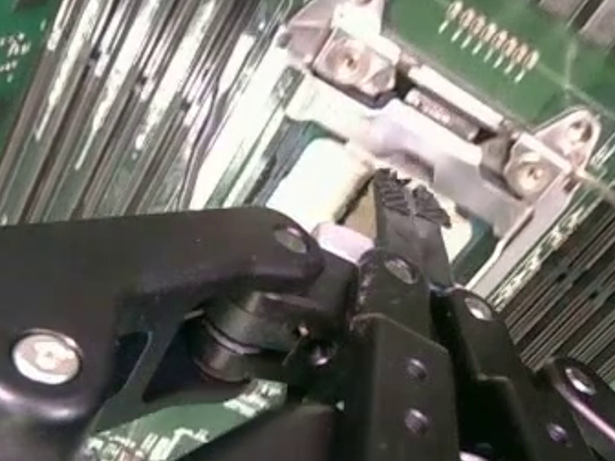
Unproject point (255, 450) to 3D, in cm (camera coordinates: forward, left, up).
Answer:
(7.5, 0.5, -2.3)

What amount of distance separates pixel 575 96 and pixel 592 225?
33 millimetres

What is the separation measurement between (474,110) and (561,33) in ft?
0.074

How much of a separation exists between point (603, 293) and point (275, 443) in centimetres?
12.4

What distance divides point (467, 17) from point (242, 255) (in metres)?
0.075

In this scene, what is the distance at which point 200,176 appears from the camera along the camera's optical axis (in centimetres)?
16.6

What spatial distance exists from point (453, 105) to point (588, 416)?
0.071 m

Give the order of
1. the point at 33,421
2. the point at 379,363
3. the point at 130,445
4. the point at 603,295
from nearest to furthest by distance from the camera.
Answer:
the point at 33,421 → the point at 379,363 → the point at 603,295 → the point at 130,445

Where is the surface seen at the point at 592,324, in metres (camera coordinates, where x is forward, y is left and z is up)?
(0.180, -0.072, -0.024)

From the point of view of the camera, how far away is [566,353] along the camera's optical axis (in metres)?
0.184

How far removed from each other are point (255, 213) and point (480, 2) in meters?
0.067

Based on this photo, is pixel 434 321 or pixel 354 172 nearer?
pixel 434 321

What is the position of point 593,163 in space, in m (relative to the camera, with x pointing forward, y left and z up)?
(0.160, -0.064, 0.015)

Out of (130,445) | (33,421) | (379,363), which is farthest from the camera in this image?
(130,445)

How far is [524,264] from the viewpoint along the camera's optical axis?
0.567 feet

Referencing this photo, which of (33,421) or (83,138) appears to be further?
(83,138)

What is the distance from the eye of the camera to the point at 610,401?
0.371 feet

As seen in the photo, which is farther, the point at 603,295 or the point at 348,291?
the point at 603,295

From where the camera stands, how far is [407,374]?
0.089 meters

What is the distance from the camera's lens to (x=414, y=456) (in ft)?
0.246

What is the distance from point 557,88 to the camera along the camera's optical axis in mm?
152

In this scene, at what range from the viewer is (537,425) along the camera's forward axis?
9.1 cm

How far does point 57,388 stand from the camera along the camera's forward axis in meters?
0.067
